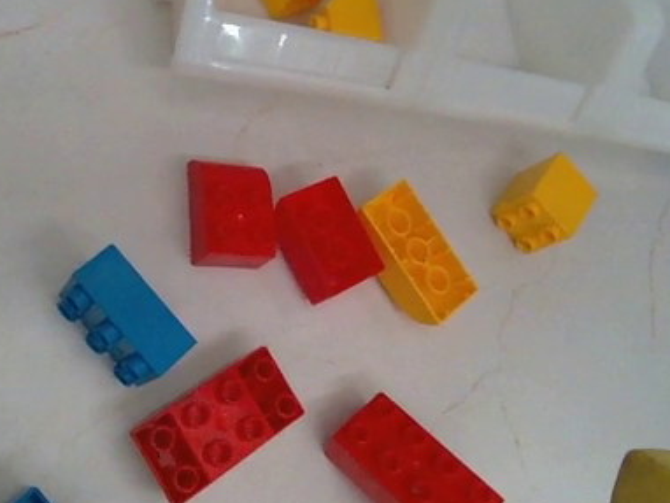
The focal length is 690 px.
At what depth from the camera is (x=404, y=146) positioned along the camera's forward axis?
368 mm

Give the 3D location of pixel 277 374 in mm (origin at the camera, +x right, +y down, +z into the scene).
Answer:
(-23, 48, 273)

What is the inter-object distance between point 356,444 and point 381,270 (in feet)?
0.272

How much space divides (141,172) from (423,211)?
0.433 feet

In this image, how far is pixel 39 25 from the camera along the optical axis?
282 millimetres

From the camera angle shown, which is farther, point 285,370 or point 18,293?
point 285,370

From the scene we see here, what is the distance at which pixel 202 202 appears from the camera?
0.913 feet

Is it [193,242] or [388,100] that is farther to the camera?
[388,100]

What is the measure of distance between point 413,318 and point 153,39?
0.580 feet

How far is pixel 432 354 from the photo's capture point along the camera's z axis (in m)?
0.338

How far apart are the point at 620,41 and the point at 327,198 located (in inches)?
7.38

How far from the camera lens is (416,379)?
0.329 metres

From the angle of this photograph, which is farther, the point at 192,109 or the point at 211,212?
the point at 192,109

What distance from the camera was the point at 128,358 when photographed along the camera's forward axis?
23.8 centimetres

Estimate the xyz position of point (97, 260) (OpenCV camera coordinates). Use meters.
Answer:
(-0.084, 0.003, 0.236)

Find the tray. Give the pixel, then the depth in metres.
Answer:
(299, 53), 0.298 metres

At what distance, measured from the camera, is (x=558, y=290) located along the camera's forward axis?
0.394 meters

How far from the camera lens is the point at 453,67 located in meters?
0.334
